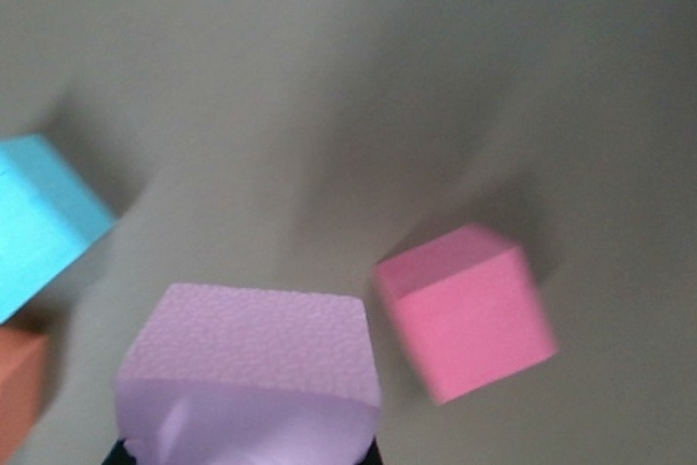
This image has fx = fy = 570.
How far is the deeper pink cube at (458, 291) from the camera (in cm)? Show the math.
Actual span ≈ 7.9 cm
Edge pixels: (436, 238), (497, 380)
Span in pixels = √((497 - 436)² + (380 - 238)²) = 155 px
Distance = focal length · actual span / span in pixels = 570 · 7.9 / 155 = 29.1 cm
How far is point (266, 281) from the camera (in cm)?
32.3
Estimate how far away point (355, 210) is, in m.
0.32
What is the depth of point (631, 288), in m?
0.33
